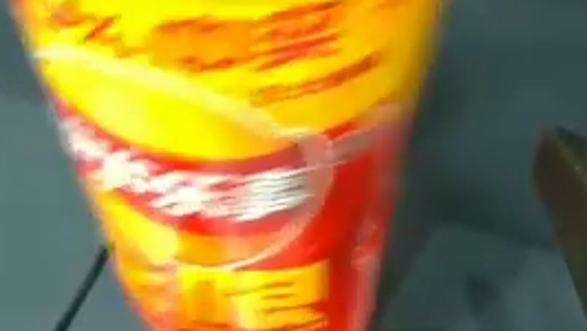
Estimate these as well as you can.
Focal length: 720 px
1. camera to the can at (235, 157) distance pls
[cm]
9.7
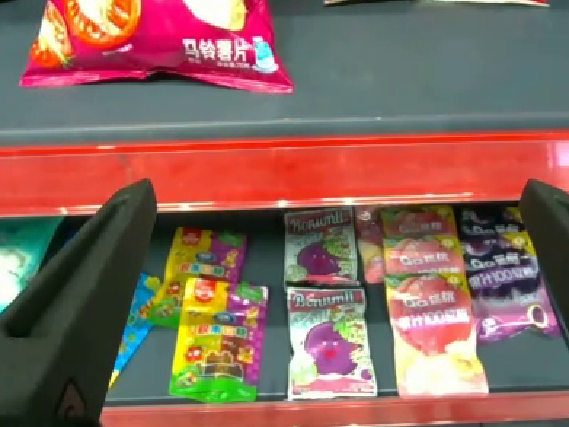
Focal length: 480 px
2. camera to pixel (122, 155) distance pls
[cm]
27.1
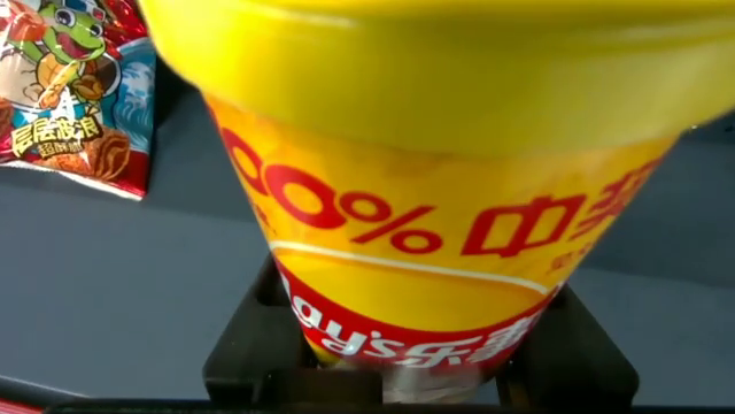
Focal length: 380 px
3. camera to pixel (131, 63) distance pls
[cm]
30.2
